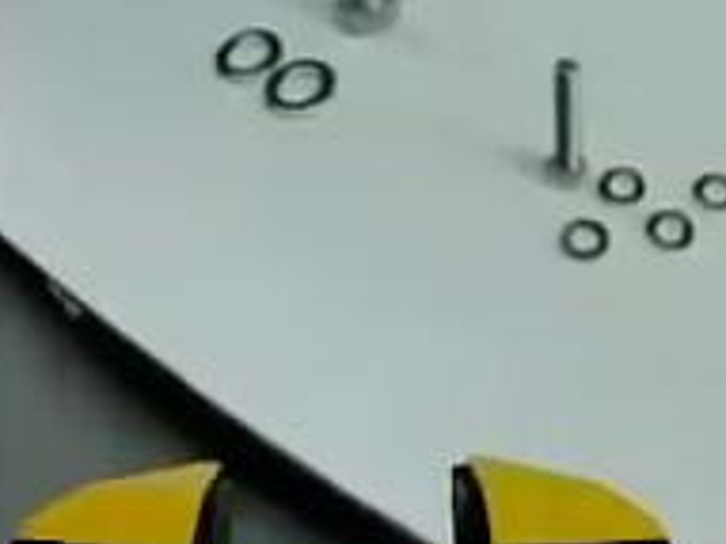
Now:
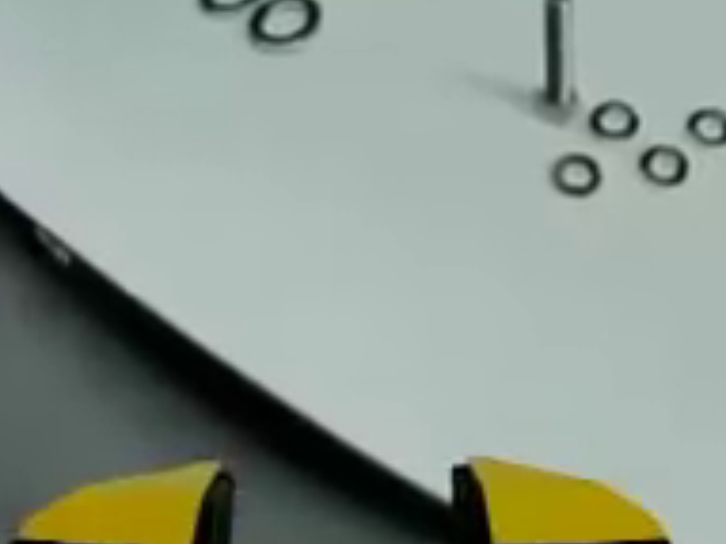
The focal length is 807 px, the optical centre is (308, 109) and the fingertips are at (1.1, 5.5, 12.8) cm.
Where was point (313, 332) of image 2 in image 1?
[321, 391]
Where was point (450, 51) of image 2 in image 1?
[461, 119]
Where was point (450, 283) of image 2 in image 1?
[457, 345]
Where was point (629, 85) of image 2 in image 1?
[636, 151]
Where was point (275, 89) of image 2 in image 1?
[286, 154]
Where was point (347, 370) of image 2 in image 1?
[354, 428]
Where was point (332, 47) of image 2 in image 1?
[346, 113]
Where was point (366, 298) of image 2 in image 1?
[375, 359]
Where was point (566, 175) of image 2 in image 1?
[573, 239]
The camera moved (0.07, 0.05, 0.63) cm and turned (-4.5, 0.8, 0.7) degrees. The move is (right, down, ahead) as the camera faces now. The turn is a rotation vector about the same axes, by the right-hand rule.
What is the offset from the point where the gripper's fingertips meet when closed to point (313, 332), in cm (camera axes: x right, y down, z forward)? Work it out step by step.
Same point in image 1: (321, 391)
Lens distortion: too large to triangulate
Depth ≈ 27.4 cm
Right of the camera ≈ 0.2 cm
Down from the camera ≈ 7.8 cm
From the fingertips = (right, down, depth) - fingertips = (0.2, 7.8, 27.4) - (1.1, 5.5, 12.8) = (-0.9, 2.3, 14.6) cm
Is that point where the fingertips would close? no
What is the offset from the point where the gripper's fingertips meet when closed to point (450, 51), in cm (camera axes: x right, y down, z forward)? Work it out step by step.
Same point in image 1: (461, 119)
Lens distortion: small
Corrected for the turn = (461, 119) rotated by (4.5, -0.8, -0.7) degrees = (449, 54)
Disparity in y = 54 - 51 = 3 px, too small to triangulate
Depth ≈ 34.2 cm
Right of the camera = (x - centre x) × depth / focal length = (450 - 308) × 34.2 / 807 = 6.0 cm
Down from the camera = (y - centre y) × depth / focal length = (51 - 109) × 34.2 / 807 = -2.5 cm
From the fingertips = (right, down, depth) - fingertips = (6.0, -2.5, 34.2) - (1.1, 5.5, 12.8) = (4.9, -8.0, 21.4) cm
Is that point where the fingertips would close? no
